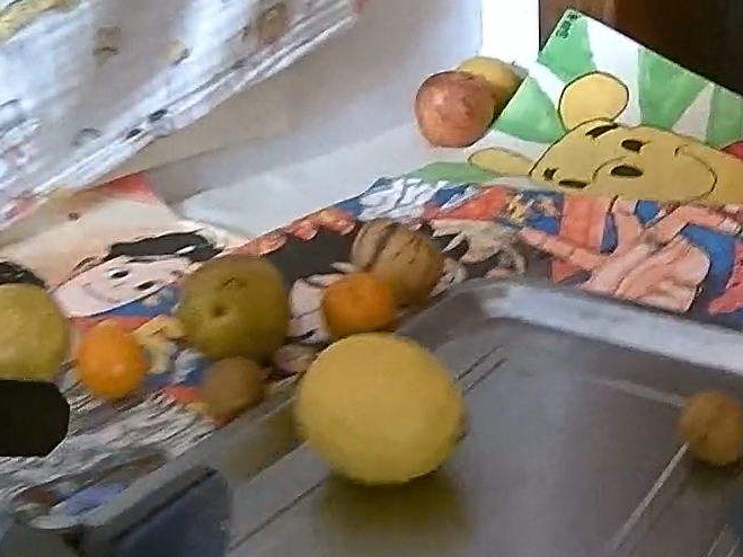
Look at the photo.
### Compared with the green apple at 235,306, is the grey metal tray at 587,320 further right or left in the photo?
Right

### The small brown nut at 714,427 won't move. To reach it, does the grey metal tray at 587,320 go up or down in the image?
Down

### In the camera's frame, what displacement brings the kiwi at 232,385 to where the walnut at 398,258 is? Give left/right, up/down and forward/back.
Right by 6.3cm / up by 5.4cm / forward by 7.7cm

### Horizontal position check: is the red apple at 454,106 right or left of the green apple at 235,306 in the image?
Right

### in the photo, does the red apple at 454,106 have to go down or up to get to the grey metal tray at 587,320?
Down

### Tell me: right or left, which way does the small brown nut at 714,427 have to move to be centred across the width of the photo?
Left

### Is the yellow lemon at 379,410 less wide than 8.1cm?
Yes

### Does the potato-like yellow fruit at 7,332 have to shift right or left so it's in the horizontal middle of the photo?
Right

